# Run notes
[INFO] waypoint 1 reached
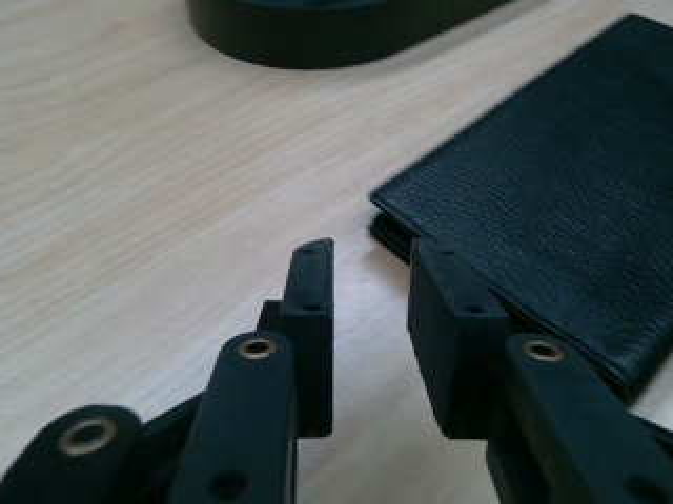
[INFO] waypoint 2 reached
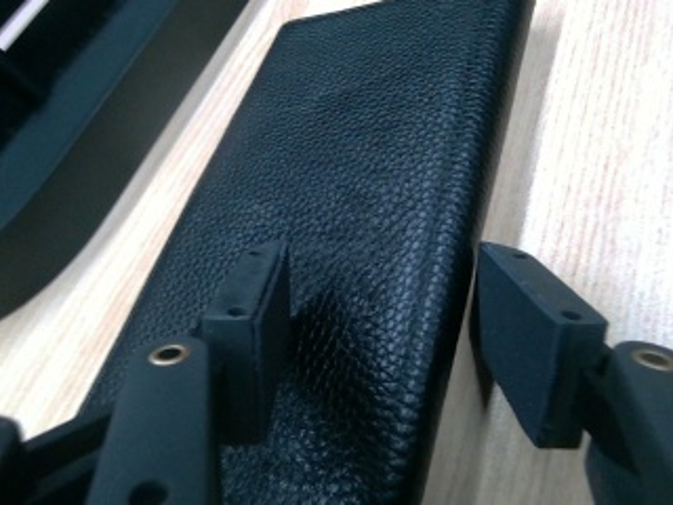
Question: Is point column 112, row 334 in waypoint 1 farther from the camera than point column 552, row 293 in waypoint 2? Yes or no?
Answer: yes

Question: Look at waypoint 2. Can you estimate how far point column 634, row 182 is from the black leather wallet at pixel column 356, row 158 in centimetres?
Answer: 6.8 centimetres

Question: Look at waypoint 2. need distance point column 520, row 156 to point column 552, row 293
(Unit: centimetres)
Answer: 6.6 centimetres

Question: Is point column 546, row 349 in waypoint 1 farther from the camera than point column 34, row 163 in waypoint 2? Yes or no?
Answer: no

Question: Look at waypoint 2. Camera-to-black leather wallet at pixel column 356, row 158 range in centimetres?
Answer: 11.4 centimetres

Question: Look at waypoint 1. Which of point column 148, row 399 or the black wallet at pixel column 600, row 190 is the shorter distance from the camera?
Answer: point column 148, row 399

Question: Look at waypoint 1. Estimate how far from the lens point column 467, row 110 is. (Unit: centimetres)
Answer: 21.1 centimetres

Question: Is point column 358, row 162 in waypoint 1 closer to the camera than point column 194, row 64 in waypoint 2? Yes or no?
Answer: yes

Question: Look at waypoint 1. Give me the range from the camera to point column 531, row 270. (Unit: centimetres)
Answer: 13.6 centimetres

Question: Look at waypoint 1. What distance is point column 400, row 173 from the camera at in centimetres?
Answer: 16.0 centimetres

